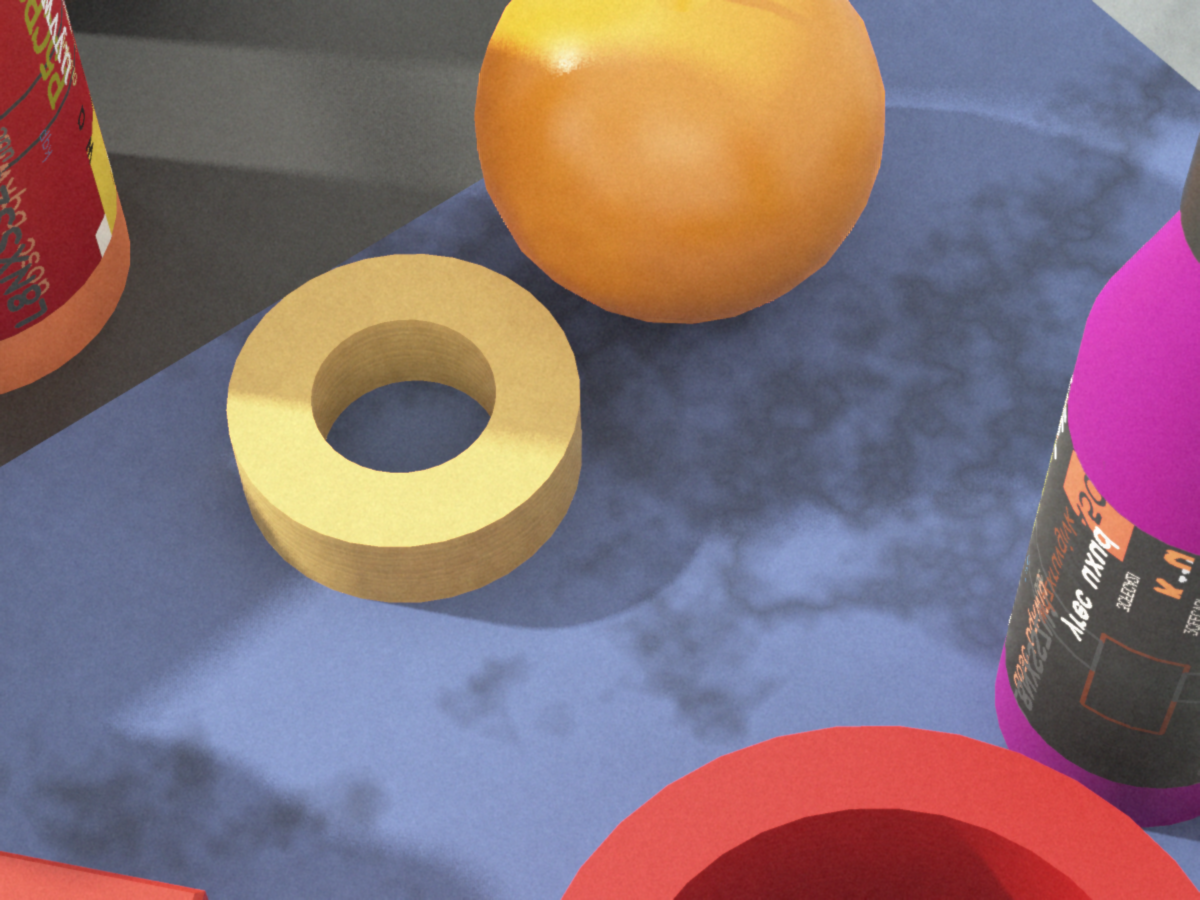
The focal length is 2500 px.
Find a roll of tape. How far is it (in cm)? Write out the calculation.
Pixel: (371, 349)
Opposite edges: (230, 435), (580, 421)
Size in pixels = sqrt((580 - 230)**2 + (435 - 421)**2) = 350 px
Actual size ~ 6.0 cm
Distance from the camera = focal length * actual size / size in pixels = 2500 * 6.0 / 350 = 42.9 cm
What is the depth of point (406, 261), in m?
0.447
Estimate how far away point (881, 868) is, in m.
0.374
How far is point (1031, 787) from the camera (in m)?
0.358
